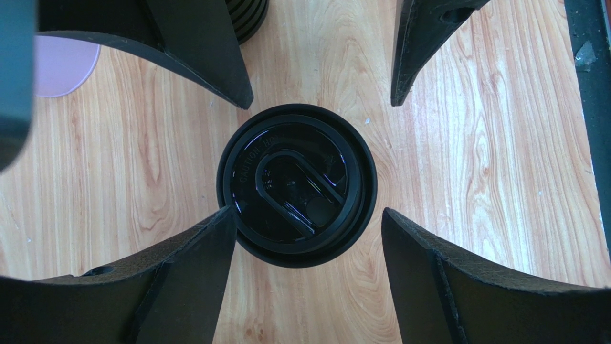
Give the along-axis distance from the fingertip plane to the black lid at pixel (298, 178).
about 1.9 centimetres
